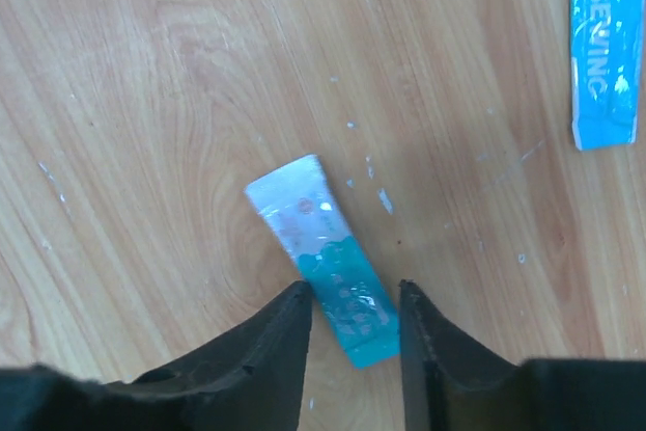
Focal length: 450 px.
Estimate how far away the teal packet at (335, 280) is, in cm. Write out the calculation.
Actual span ≈ 7.4 cm
Opposite edges: (278, 168), (377, 360)
Apparent span = sqrt((377 - 278)^2 + (360 - 168)^2) = 216 px
Depth = focal length * actual span / apparent span = 450 * 7.4 / 216 = 15.4 cm
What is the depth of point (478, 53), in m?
0.14
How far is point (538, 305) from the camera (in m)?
0.17
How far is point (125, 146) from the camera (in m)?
0.13
